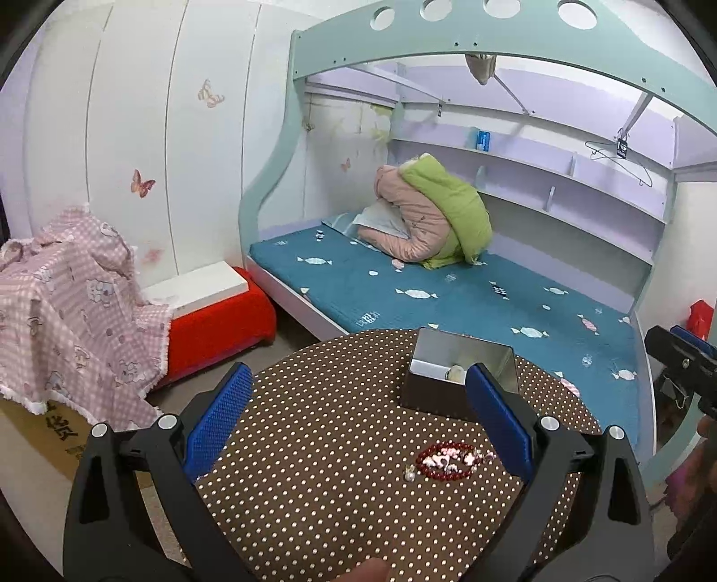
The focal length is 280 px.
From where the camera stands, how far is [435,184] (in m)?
1.300

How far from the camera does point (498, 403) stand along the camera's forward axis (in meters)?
0.080

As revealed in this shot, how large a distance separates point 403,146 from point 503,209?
0.844 metres

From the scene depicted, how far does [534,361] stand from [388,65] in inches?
79.14

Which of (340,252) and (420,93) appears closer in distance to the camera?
(340,252)

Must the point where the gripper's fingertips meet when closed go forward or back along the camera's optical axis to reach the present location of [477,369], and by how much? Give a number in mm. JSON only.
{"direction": "back", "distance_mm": 28}

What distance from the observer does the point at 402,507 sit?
21.4 centimetres

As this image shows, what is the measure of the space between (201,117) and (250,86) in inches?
11.56

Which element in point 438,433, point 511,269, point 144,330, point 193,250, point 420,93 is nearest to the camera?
point 438,433

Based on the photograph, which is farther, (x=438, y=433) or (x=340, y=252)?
(x=340, y=252)

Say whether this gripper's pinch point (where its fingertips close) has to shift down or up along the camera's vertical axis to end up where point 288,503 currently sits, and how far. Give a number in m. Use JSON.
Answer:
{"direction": "down", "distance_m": 0.184}

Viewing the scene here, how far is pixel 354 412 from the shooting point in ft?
1.059

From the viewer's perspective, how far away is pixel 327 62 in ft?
3.000

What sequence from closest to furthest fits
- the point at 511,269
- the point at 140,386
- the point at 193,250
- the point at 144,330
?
the point at 140,386
the point at 144,330
the point at 193,250
the point at 511,269

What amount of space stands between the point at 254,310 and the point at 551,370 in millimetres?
1251

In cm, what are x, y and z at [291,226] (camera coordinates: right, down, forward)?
(-40.2, -37.1, 158.6)

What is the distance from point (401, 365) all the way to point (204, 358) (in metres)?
1.042

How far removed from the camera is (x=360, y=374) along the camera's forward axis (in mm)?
382

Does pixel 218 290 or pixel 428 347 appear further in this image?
pixel 218 290

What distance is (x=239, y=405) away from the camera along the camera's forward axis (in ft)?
0.318

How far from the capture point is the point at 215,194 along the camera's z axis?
1.175 metres

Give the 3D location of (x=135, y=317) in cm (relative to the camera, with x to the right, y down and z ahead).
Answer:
(-90.7, 11.7, 84.2)

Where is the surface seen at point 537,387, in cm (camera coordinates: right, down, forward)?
(28.9, 16.0, 35.7)

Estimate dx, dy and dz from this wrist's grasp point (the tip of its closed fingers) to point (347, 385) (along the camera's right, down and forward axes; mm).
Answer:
(-15, 98, 231)

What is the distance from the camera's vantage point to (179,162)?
965mm

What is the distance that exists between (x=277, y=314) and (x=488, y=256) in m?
1.322

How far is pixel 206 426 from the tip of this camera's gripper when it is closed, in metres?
0.078
